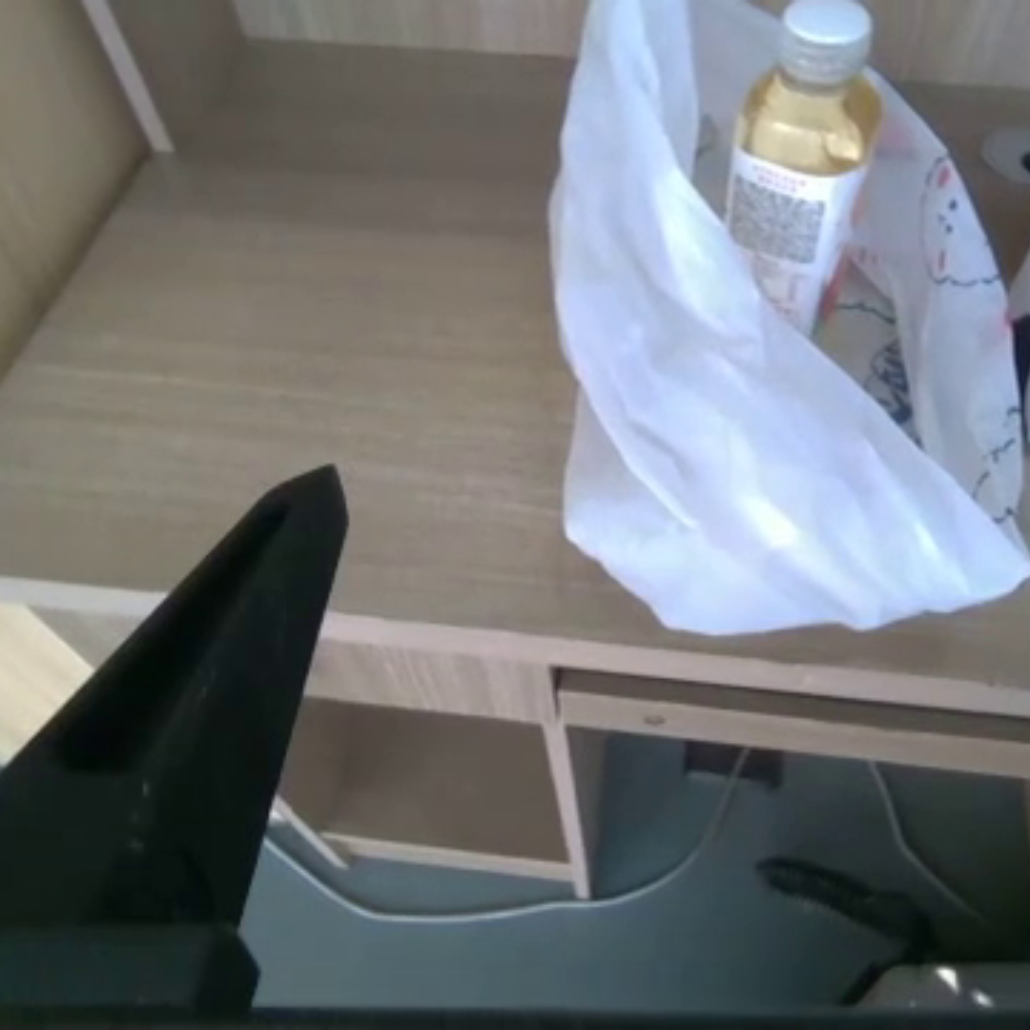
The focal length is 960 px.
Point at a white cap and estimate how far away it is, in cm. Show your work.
Location: (825, 44)
Endpoints: (782, 42), (868, 42)
Size in the image = 868 - 782 = 86 px
Actual size ~ 3.5 cm
Distance from the camera = focal length * actual size / size in the image = 960 * 3.5 / 86 = 39.1 cm
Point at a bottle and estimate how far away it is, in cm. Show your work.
Location: (805, 130)
Endpoints: (736, 141), (862, 177)
Size in the image = sqrt((862 - 736)**2 + (177 - 141)**2) = 131 px
Actual size ~ 5.9 cm
Distance from the camera = focal length * actual size / size in the image = 960 * 5.9 / 131 = 43.2 cm
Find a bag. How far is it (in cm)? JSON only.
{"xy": [768, 510], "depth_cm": 39.6}
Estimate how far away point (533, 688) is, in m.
0.52
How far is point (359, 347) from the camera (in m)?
0.53
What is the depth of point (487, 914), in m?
1.04
